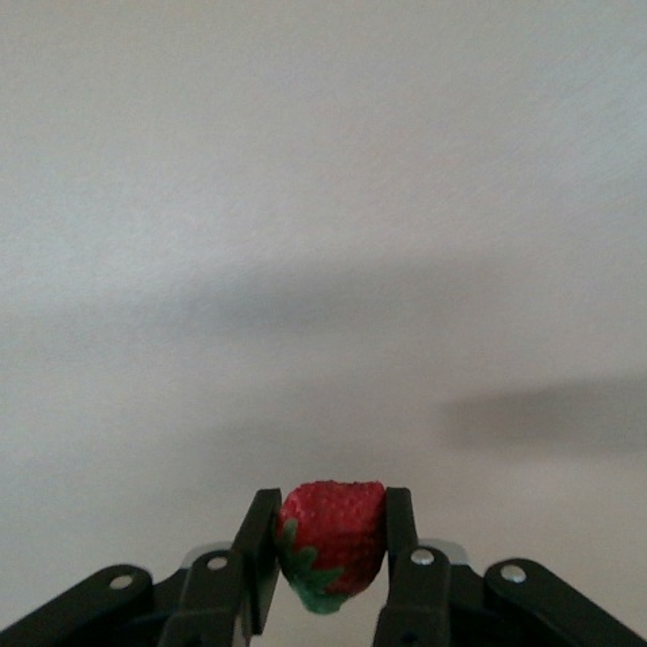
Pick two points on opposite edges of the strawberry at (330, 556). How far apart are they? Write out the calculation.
Actual size ≈ 3.3 cm
Edge pixels: (330, 481), (330, 612)
Size in pixels = 612 - 481 = 131 px
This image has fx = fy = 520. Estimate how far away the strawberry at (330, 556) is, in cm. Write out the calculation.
Depth = focal length · actual size / size in pixels = 520 · 3.3 / 131 = 13.1 cm
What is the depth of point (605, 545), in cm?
22.2
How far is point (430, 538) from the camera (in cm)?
24.0
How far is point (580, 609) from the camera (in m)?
0.097
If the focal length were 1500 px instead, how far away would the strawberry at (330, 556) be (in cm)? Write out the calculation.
Depth = focal length · actual size / size in pixels = 1500 · 3.3 / 131 = 37.8 cm
